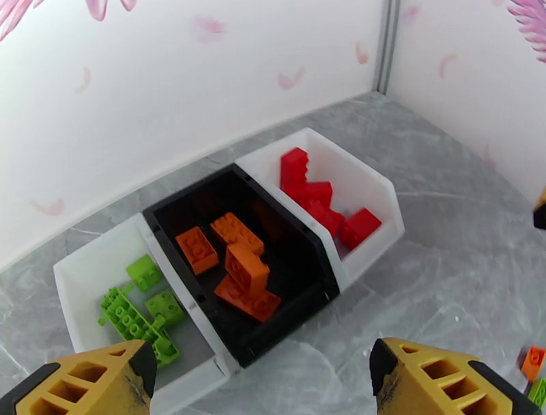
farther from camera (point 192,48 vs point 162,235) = point 192,48
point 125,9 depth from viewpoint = 10.1 inches
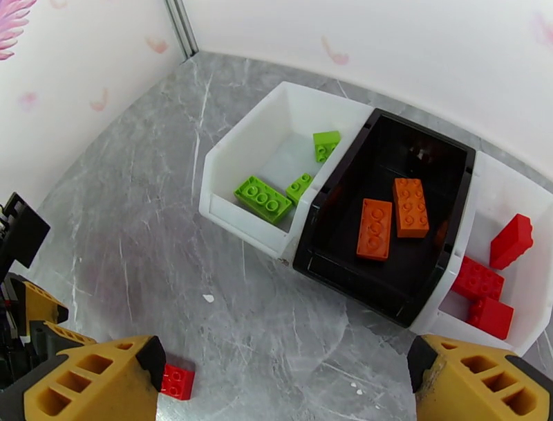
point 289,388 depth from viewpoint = 9.0 inches
